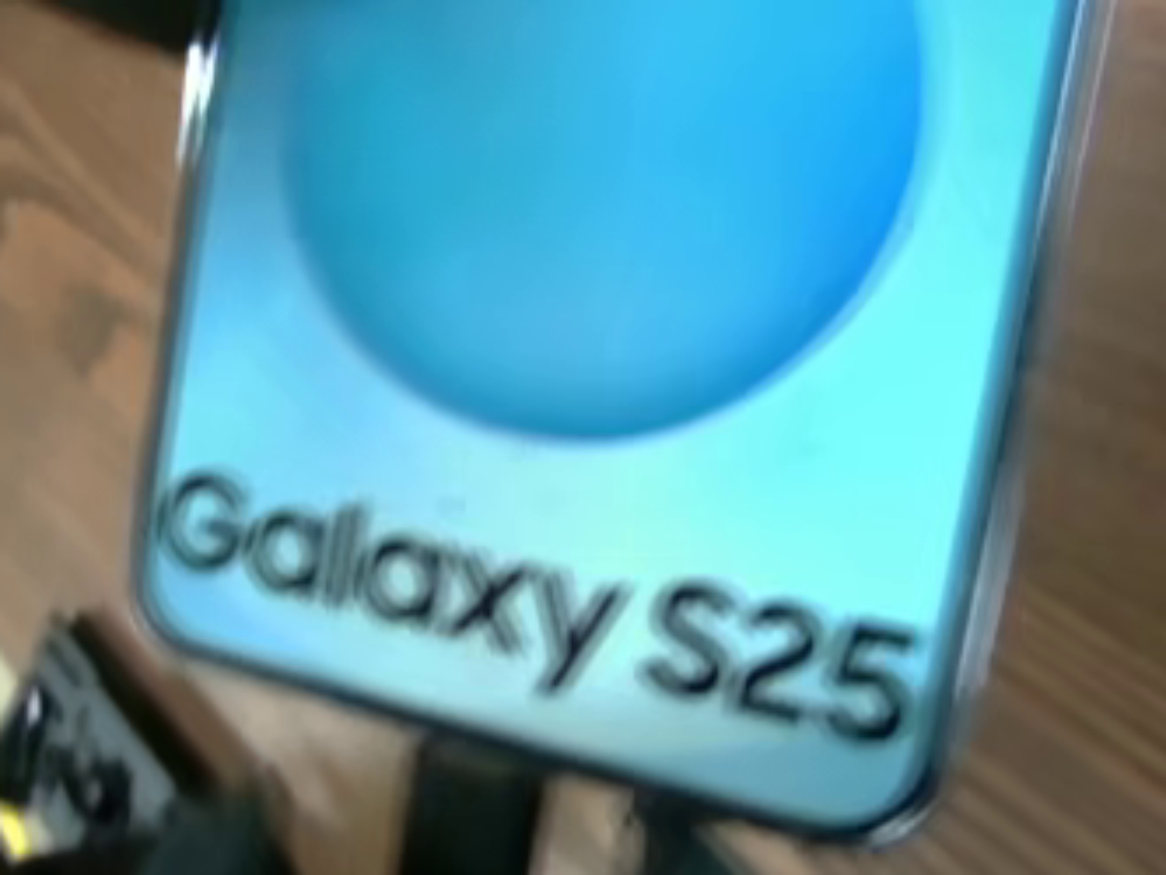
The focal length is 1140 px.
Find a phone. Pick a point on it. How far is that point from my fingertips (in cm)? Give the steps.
Where the fingertips would meet: pixel (452, 834), depth ≈ 9.5 cm
Phone: pixel (642, 92), depth ≈ 8.4 cm
Ahead = object depth - fingertip depth = 8.4 - 9.5 = -1.1 cm
Right of the fingertips ≈ 1.4 cm
Down from the fingertips ≈ -5.9 cm
Straight-line distance = sqrt(ahead^2 + right^2 + down^2) = sqrt((-1.1)^2 + 1.4^2 + (-5.9)^2) = 6.2 cm
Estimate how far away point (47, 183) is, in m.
0.57
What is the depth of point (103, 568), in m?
0.51
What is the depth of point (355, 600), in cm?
9.3
